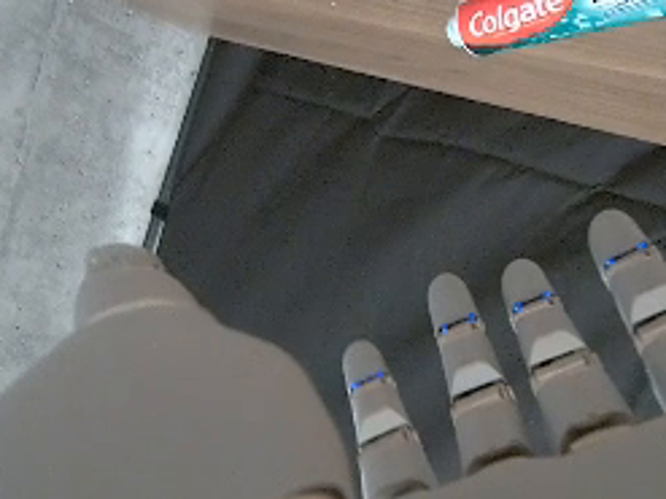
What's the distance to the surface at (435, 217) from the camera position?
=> 0.701 m or so.
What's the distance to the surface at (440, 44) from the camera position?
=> 0.546 m or so.
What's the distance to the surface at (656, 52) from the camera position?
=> 0.382 m or so.
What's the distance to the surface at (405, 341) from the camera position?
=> 0.706 m or so.
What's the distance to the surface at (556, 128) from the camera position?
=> 0.626 m or so.
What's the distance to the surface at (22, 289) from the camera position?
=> 0.941 m or so.
